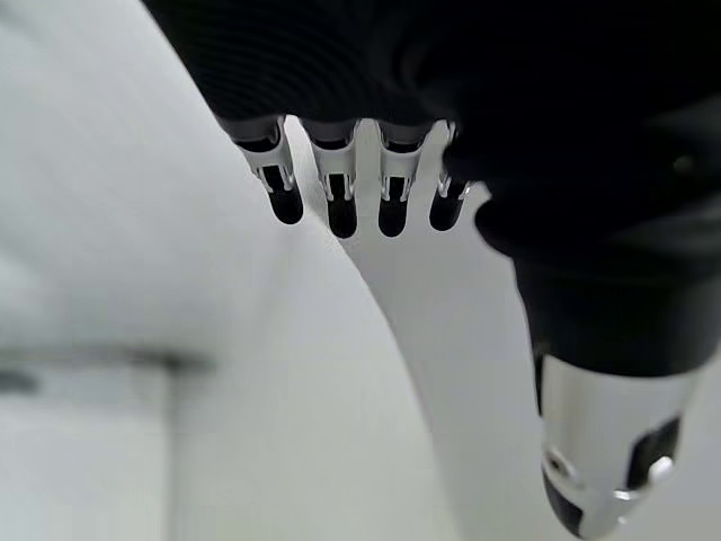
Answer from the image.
[request] What's the camera's distance to the point at (260, 125), in centimeters?
[reply] approx. 11.8 centimetres
[request] does the point at (613, 436) sit further than 3 centimetres away from the lens
Yes or no?
[reply] yes
[request] How far is the point at (70, 97) away from the point at (169, 233), in centimeters?
[reply] approx. 10.4 centimetres
[request] If I drew a straight line from the point at (613, 436) to the point at (260, 125), how long would it be, in centimeters?
[reply] approx. 13.0 centimetres
[request] How much depth separates the point at (633, 233) from the point at (70, 97), in centimeters?
[reply] approx. 16.9 centimetres
[request] Roughly how far is the point at (198, 180) from the point at (157, 189) in the actual scene, in centimeters?
[reply] approx. 2.6 centimetres
[request] Could you estimate how far the point at (169, 233) is from the camera, in centimeters?
[reply] approx. 23.4 centimetres
[request] Distance of the point at (157, 189) from the lens, in centimeters?
[reply] approx. 23.4 centimetres
